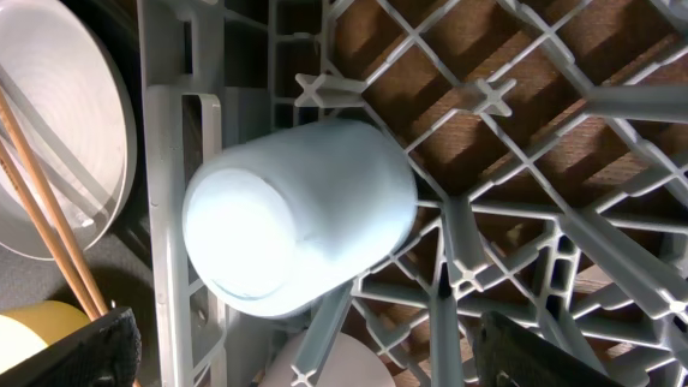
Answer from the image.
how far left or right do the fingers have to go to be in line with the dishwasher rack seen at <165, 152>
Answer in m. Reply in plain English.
Probably 0.048 metres to the left.

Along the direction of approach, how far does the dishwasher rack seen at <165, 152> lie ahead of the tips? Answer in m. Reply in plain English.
Roughly 0.058 metres.

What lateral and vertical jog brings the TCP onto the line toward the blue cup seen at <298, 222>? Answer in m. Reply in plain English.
Roughly 0.001 metres to the left and 0.011 metres up.

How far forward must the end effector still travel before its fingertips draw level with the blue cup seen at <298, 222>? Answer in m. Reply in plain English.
Close to 0.032 metres.

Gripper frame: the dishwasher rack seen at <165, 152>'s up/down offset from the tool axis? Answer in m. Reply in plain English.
About 0.025 metres up.

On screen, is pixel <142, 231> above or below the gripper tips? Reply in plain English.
Pixel <142, 231> appears above the gripper tips in the photo.

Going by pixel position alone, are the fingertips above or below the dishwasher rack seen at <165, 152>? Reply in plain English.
In the picture, the fingertips are below the dishwasher rack seen at <165, 152>.

